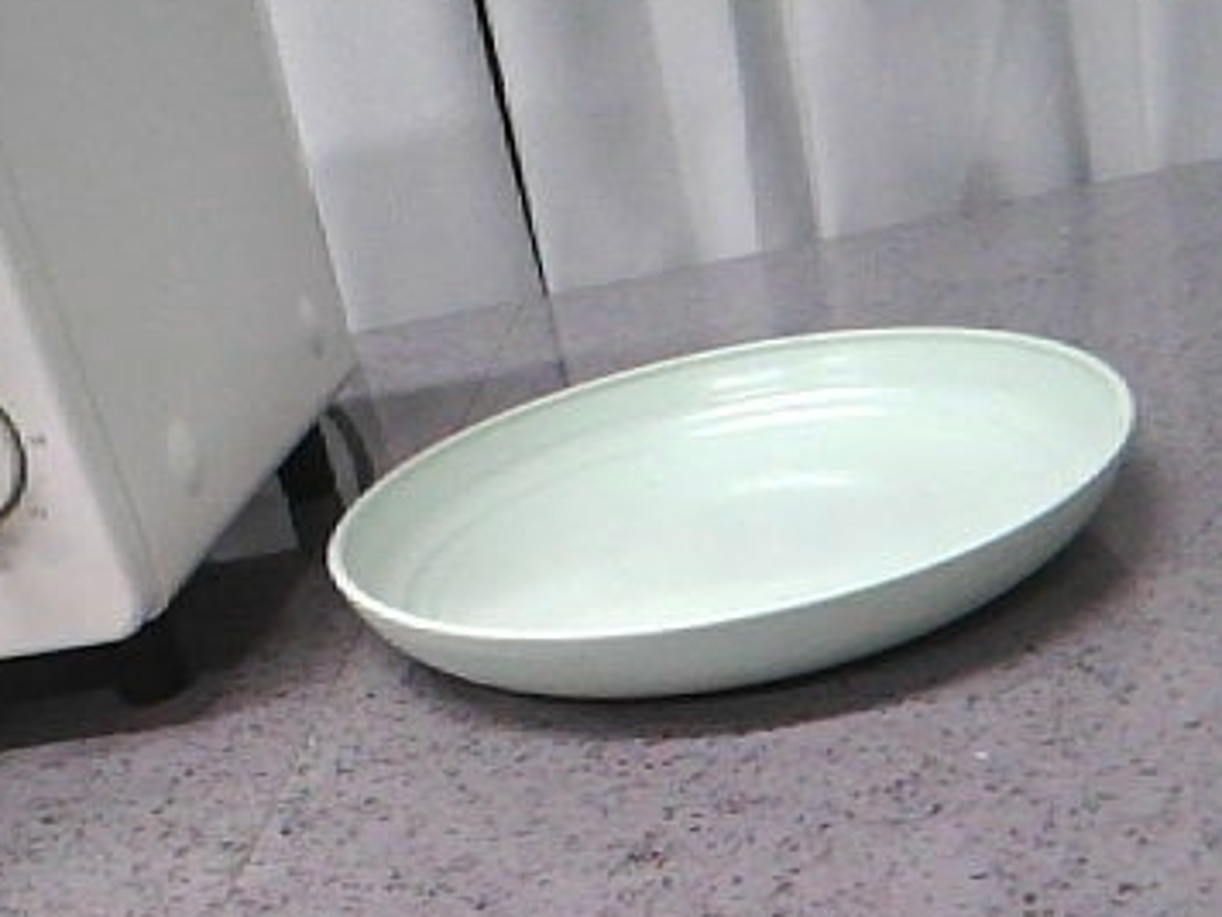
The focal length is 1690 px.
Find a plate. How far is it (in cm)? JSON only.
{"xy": [780, 510], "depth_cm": 44.3}
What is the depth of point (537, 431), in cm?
49.2
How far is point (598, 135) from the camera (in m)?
0.72
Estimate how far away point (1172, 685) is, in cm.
32.7
